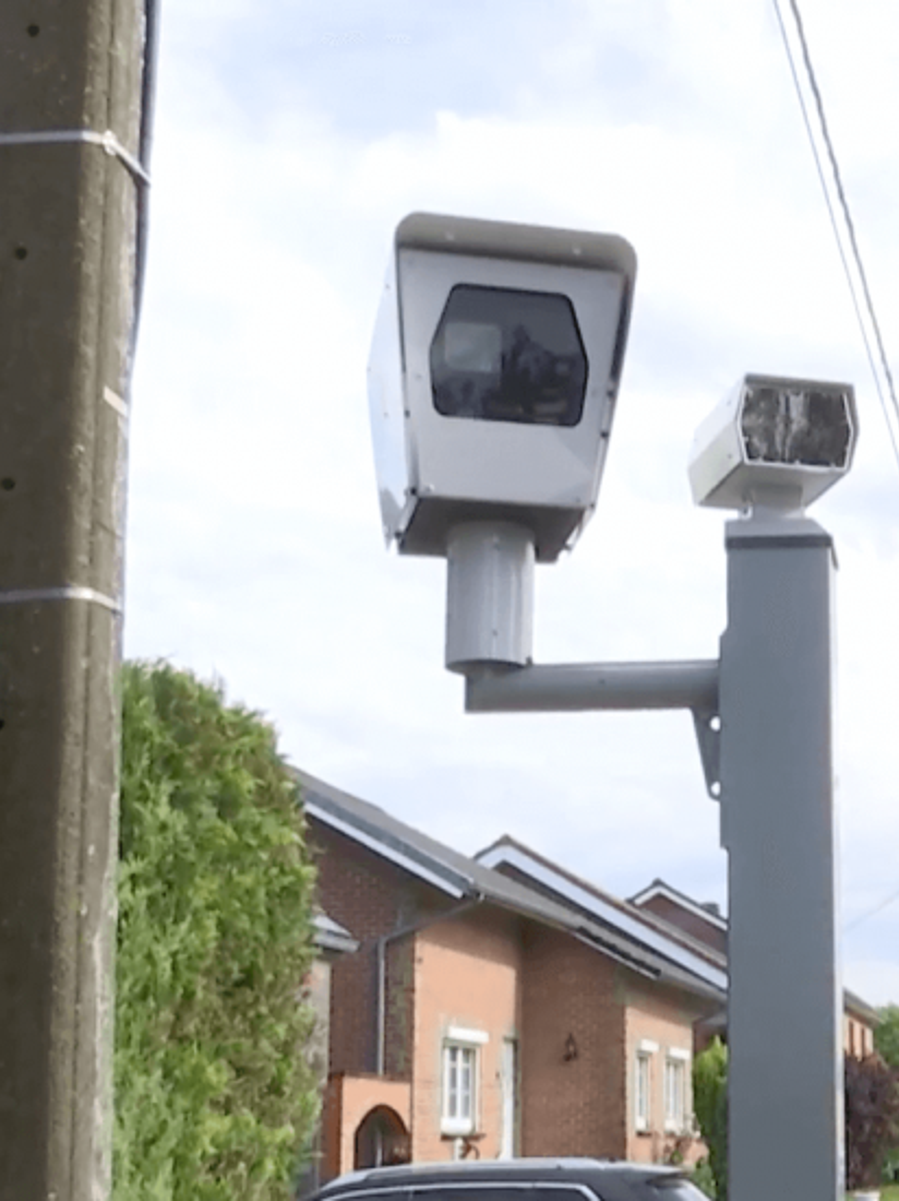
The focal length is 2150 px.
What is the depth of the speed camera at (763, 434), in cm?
374.6
